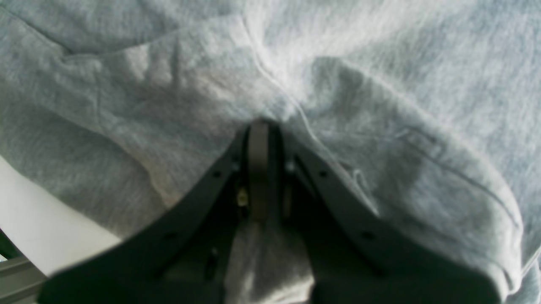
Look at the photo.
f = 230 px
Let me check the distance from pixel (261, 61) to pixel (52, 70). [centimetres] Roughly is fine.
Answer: ~12 cm
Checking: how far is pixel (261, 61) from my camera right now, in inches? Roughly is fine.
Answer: Somewhere near 4 in.
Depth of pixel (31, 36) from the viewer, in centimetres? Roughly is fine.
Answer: That's 13 cm.
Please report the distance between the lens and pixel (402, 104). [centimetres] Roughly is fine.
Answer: About 11 cm from the camera.
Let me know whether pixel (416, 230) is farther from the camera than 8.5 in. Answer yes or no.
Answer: no
